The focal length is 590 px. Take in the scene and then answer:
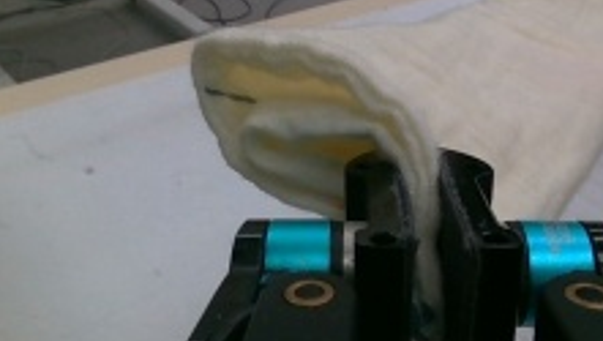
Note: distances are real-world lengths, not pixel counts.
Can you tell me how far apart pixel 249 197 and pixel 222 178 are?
0.025 m

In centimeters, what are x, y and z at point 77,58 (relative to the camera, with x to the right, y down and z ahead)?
(-66.3, -33.5, 182.5)

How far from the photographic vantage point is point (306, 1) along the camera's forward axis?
7.090 ft

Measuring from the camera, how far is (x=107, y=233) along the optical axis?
33.8cm

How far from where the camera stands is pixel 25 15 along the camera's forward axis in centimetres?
204.9

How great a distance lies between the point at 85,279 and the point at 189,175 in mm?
93

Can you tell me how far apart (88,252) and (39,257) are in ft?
0.080

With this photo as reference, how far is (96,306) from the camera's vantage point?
297 mm

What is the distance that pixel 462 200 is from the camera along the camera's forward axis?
87 mm

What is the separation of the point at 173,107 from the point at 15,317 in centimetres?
19.1

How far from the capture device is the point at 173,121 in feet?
1.395

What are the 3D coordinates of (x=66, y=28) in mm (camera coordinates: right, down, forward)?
(-751, -459, 1973)

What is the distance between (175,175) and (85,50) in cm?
164.1

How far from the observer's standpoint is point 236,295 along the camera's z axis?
0.077m

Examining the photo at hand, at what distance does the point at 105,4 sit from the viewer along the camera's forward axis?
6.989ft

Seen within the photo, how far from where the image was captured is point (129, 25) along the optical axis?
200.8 cm

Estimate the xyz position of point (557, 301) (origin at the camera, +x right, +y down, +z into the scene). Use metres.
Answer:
(0.030, 0.015, 0.066)

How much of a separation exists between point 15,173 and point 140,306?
144mm
